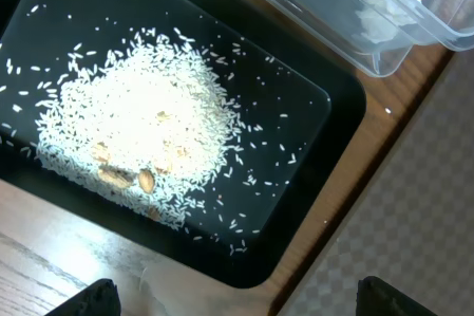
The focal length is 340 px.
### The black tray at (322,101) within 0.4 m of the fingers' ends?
Yep

